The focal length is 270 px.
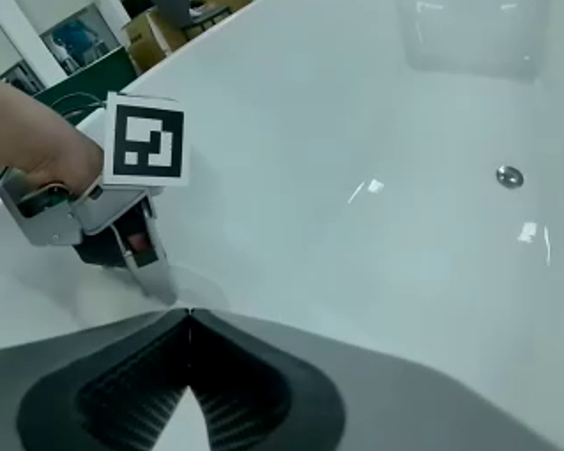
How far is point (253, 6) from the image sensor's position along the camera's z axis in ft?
1.142

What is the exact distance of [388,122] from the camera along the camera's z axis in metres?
0.735

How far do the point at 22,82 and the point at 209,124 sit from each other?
2.535 meters

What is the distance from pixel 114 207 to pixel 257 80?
0.317 meters

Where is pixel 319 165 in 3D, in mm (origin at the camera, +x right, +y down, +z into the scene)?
(78, -119, 549)

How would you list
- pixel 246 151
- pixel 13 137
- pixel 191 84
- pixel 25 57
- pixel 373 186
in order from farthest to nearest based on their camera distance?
pixel 25 57, pixel 373 186, pixel 246 151, pixel 191 84, pixel 13 137

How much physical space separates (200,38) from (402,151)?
1.832 ft

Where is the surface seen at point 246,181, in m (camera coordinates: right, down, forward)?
(-0.053, -0.067, 0.410)

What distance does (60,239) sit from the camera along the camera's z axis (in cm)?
16.0

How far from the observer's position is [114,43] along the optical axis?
1.927 meters

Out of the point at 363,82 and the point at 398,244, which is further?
the point at 363,82

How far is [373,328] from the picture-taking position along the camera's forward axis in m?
0.456

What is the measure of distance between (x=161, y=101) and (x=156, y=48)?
216.9 centimetres

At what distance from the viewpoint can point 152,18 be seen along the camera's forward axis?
148.4cm

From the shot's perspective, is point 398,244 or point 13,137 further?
point 398,244

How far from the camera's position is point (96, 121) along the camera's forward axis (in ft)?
0.735

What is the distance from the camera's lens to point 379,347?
435 millimetres
